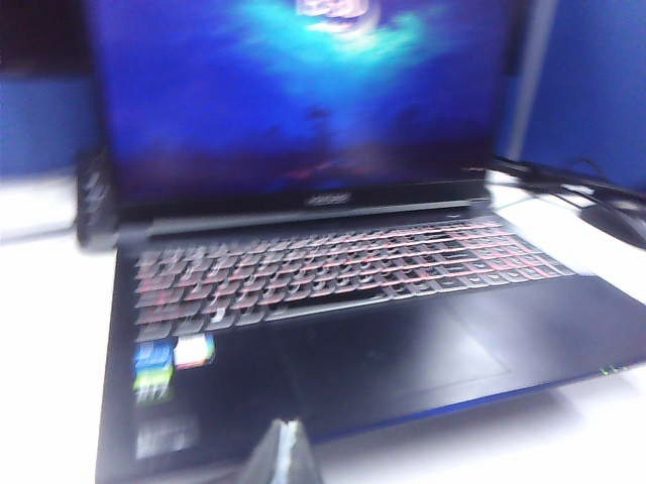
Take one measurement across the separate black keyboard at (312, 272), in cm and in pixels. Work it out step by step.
Actual size: about 32.9 cm
Opposite edges: (137, 297), (527, 243)
Apparent size = sqrt((527 - 137)^2 + (297 - 243)^2) = 394 px
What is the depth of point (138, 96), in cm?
33.9
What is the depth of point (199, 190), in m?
0.38
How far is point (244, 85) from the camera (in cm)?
36.3
